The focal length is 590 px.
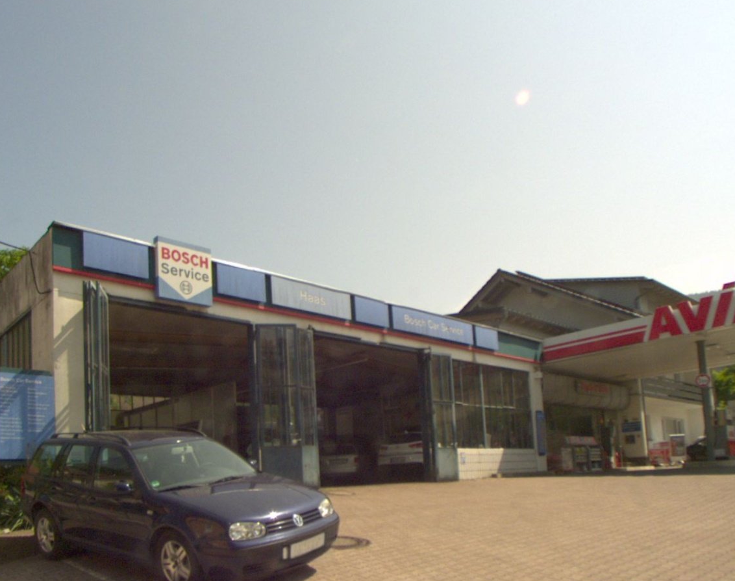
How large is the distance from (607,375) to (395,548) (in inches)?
801

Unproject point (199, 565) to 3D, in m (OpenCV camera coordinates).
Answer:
(-1.40, 2.23, 4.44)

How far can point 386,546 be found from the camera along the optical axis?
724 cm

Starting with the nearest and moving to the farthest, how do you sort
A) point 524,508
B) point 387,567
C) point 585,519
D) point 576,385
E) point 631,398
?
point 387,567 < point 585,519 < point 524,508 < point 576,385 < point 631,398

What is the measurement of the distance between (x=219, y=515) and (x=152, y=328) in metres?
9.65

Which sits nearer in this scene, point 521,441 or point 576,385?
point 521,441

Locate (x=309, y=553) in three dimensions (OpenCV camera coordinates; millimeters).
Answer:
(-515, 2286, 4865)

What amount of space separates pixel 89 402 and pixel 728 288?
17579 mm

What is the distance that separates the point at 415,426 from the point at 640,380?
1027 centimetres

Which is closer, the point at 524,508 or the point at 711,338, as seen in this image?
the point at 524,508

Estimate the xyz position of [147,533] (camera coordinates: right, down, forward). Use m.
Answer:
(-2.03, 2.16, 4.91)

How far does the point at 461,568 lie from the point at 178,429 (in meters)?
10.7

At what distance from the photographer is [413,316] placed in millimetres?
17007

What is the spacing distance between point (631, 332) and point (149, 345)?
49.0 ft

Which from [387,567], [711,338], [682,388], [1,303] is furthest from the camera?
[682,388]

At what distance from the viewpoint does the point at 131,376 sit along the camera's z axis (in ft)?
66.1

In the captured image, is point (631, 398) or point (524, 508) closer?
point (524, 508)

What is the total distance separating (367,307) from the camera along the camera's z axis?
15625 mm

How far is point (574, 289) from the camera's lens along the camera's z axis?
32283mm

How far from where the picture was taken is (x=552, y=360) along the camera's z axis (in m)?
21.8

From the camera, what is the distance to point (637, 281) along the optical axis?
30.1m

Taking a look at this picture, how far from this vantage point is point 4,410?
8.70m

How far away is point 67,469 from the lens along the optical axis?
598 cm
